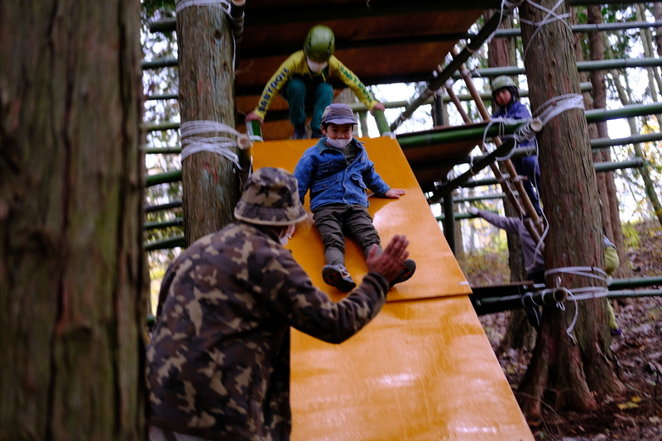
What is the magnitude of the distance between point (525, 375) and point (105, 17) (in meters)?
3.85

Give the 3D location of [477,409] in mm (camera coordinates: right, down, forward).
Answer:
(711, 913, 2617)

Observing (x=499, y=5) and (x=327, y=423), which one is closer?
(x=327, y=423)

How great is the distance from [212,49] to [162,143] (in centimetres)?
766

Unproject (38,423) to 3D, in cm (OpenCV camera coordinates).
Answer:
(-55, 38, 101)

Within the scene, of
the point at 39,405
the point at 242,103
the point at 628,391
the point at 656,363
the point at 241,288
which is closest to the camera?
the point at 39,405

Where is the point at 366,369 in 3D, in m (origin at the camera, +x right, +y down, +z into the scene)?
(0.19, 0.79, 2.86)

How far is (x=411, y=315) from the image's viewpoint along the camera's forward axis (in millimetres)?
3229

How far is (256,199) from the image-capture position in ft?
6.34

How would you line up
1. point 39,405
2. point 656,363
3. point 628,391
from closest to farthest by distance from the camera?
point 39,405
point 628,391
point 656,363

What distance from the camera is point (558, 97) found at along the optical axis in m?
4.29

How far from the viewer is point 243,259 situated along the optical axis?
5.89ft

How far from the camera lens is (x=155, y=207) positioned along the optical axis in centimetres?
623

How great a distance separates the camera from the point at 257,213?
1.92 meters

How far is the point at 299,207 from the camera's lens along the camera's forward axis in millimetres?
2045

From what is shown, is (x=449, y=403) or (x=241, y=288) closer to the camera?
(x=241, y=288)

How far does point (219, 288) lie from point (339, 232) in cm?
200

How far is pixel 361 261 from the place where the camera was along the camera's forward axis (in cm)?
369

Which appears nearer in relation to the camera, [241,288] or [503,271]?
[241,288]

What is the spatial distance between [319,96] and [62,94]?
13.3ft

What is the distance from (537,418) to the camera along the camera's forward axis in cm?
368

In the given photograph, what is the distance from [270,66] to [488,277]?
10.0m

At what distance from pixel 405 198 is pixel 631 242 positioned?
13.1 m
